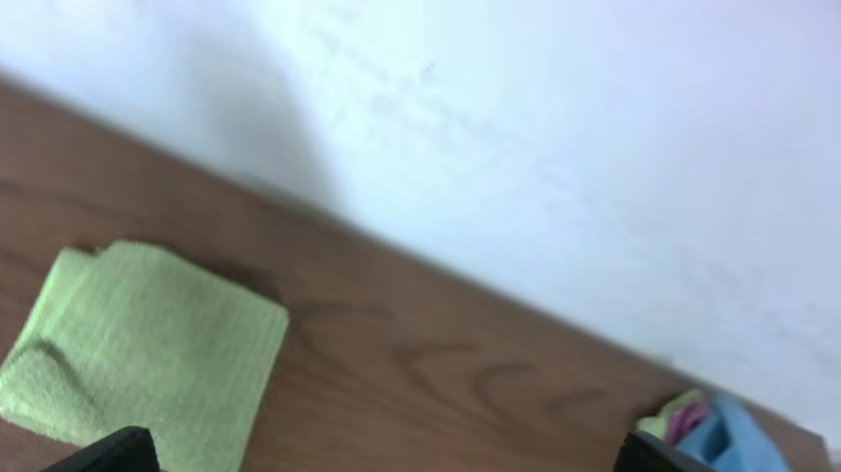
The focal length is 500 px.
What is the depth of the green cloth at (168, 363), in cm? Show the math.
Actual span ~ 15.4 cm
Edge pixels: (29, 317), (261, 394)
Apparent span = sqrt((261 - 29)**2 + (394 - 317)**2) = 244 px
Distance from the camera = focal length * actual span / apparent span = 500 * 15.4 / 244 = 31.6 cm
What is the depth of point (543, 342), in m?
0.57
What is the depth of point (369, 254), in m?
0.49
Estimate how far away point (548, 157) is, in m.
0.42
